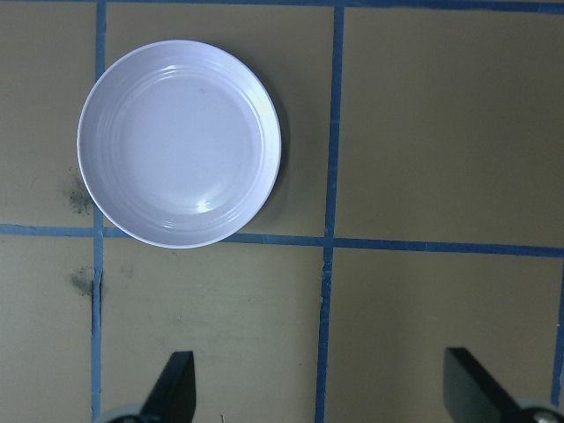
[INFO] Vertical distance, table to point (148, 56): 2.1 cm.
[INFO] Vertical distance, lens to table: 41.7 cm.
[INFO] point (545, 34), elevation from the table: 0.0 cm.
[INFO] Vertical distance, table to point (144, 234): 2.2 cm.
